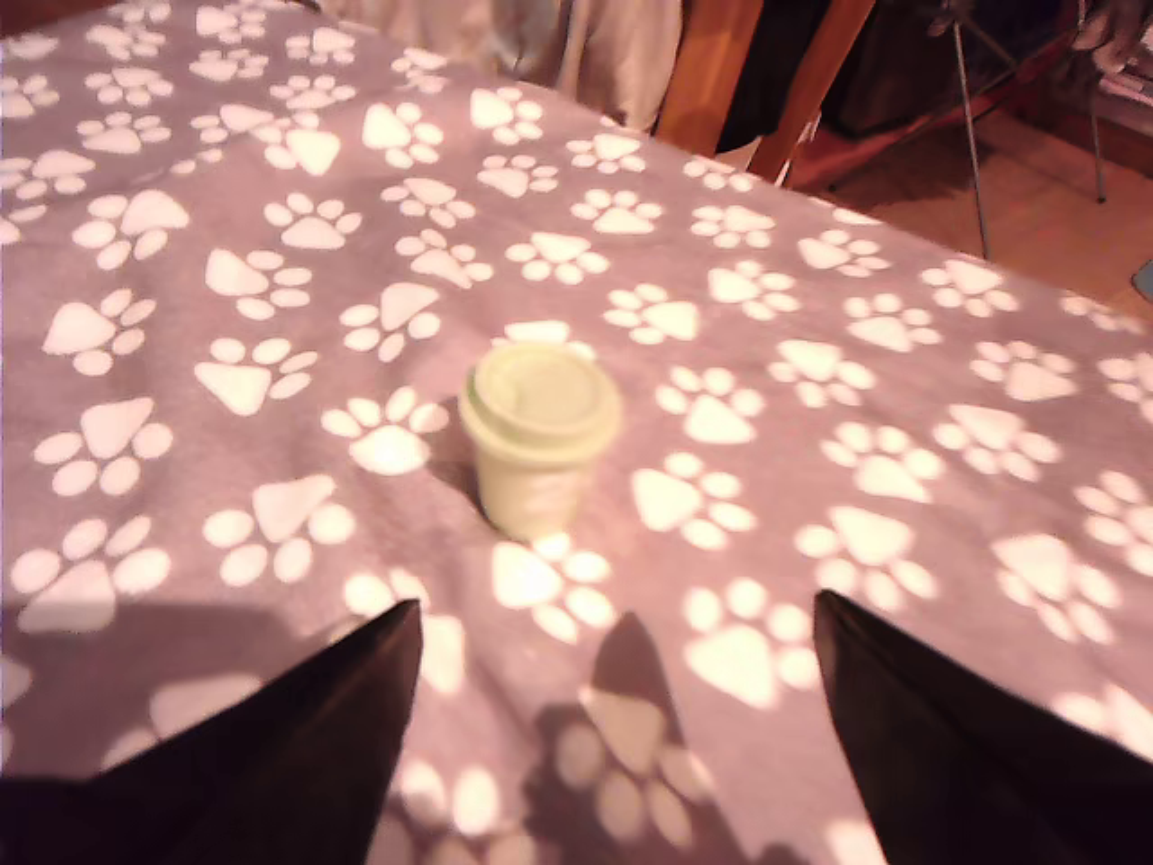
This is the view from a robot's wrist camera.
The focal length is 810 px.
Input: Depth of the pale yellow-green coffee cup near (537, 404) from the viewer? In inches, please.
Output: The depth is 6.9 in.
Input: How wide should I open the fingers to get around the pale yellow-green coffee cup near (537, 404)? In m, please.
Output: Roughly 0.033 m.
